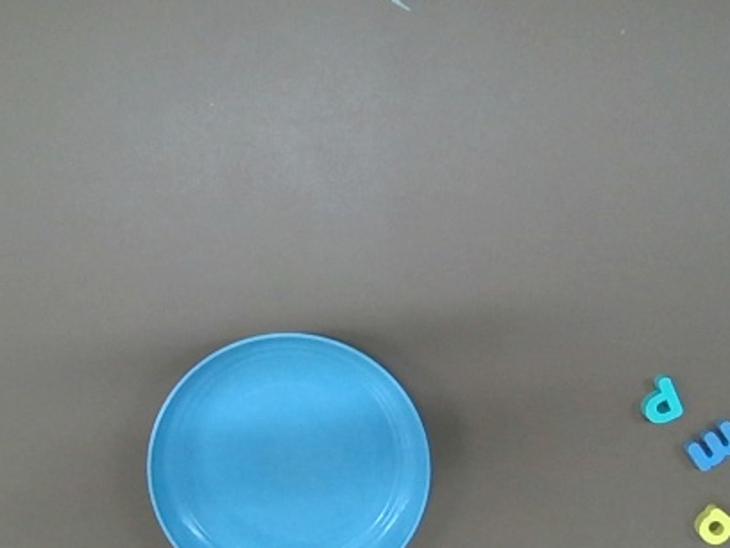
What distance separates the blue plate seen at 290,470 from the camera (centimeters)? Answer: 49.2
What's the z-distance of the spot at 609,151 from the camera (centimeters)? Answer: 49.8
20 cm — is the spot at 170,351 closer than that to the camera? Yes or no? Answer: No.
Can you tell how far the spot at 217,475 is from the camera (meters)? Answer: 0.487
